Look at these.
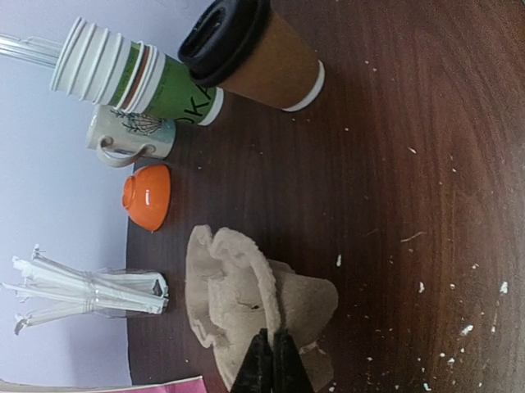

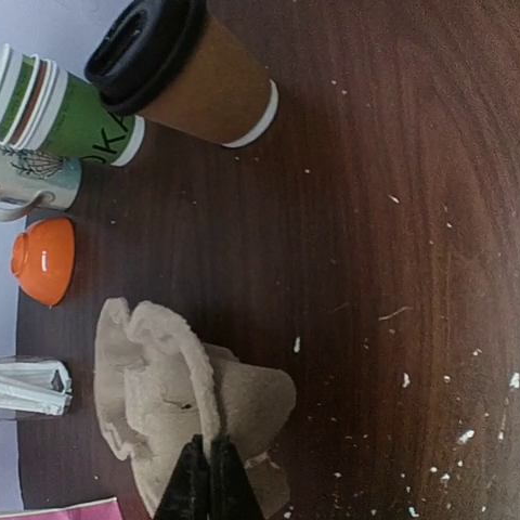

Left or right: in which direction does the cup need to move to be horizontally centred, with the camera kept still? Right.
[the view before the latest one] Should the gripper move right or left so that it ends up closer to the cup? Left.
